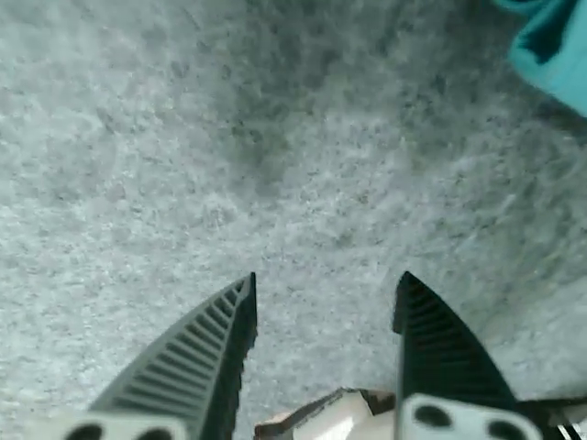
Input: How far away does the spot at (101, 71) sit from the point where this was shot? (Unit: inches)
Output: 4.3 inches.
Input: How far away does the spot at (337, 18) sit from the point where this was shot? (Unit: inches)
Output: 4.2 inches.
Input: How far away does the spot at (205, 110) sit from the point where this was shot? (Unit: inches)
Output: 4.7 inches.
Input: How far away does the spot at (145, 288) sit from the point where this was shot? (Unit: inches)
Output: 6.3 inches.
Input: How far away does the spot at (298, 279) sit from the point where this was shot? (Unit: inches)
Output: 6.7 inches.
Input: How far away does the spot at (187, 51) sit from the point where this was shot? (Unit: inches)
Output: 4.3 inches.
